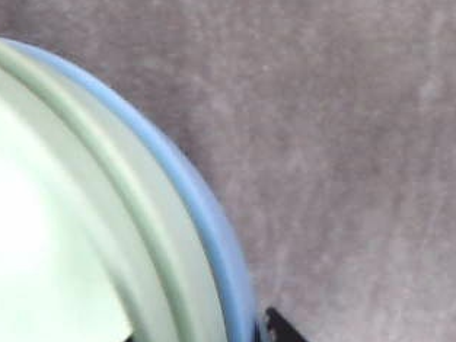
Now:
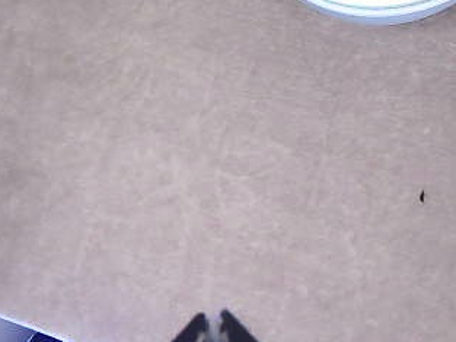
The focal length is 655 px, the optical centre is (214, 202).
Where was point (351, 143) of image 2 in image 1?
out of view
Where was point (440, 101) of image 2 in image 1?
out of view
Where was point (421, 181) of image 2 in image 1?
out of view
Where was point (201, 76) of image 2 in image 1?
out of view
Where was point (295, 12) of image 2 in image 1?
out of view
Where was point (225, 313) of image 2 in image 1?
on the gripper
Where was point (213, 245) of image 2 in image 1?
out of view
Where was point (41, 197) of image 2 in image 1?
out of view
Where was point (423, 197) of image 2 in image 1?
out of view
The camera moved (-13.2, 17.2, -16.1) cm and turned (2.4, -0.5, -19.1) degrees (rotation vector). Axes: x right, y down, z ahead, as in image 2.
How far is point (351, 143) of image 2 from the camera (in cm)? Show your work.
In image 1: out of view, so can't triangulate
Depth ≈ 34.4 cm
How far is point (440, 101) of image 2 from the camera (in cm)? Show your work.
In image 1: out of view, so can't triangulate
Depth ≈ 33.6 cm
